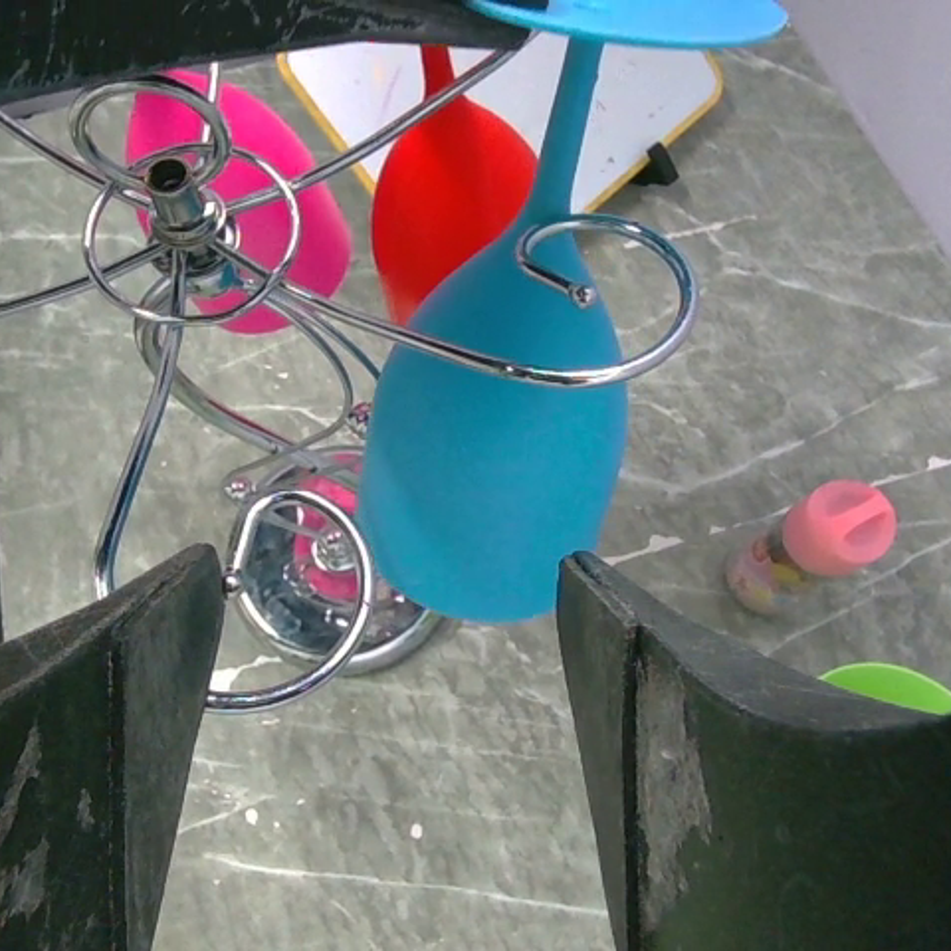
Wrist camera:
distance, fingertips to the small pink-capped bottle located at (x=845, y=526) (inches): 11.4
